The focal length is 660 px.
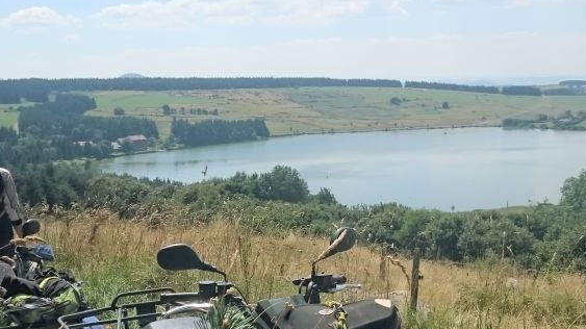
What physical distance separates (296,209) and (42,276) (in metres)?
12.9

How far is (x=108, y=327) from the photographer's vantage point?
3981 millimetres

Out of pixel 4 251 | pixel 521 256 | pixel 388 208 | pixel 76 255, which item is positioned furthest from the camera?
pixel 388 208

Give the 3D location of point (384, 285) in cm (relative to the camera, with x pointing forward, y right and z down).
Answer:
(818, 114, 151)

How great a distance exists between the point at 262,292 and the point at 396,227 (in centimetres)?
879

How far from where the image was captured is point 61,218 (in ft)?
35.5

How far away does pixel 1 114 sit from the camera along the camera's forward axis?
65477 millimetres

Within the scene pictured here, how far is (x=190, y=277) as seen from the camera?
743cm

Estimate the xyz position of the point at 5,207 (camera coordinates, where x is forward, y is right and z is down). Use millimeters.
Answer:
(6077, -2665, 403)

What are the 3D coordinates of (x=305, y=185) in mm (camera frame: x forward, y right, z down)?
(28421, 521, 938)

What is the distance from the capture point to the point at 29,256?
5043 millimetres

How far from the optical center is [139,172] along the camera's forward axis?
43.0 meters

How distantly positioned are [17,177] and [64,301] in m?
20.6

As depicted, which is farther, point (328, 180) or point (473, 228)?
point (328, 180)

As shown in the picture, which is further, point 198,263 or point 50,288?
point 50,288

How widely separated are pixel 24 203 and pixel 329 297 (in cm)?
1557

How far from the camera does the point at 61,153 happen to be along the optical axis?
4896cm

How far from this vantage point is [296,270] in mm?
7990

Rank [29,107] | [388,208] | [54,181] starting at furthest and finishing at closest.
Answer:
1. [29,107]
2. [54,181]
3. [388,208]

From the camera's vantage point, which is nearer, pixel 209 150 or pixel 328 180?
pixel 328 180

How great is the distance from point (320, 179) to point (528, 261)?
3930cm

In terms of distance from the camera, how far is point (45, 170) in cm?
2660

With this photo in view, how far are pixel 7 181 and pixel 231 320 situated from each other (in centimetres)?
550
